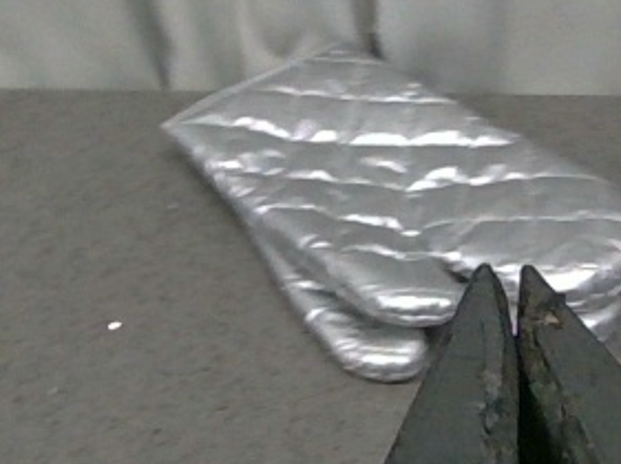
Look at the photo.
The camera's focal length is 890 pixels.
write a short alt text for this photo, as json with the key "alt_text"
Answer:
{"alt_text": "a shiny quilted item folded on a grey-brown surface, with dark gripper jaws in the foreground and pale fabric behind"}
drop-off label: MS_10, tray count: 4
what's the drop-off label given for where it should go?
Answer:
the drop-off label is MS_10.
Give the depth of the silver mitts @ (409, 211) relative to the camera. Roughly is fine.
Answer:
approx. 48 cm
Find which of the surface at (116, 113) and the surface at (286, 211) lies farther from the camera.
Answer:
the surface at (116, 113)
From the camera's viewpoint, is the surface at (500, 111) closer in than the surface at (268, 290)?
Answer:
no
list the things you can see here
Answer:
silver quilted mitt, dark gripper jaws, small white speck, pale curtain, grey-brown surface
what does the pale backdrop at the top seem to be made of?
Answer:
some kind of fabric
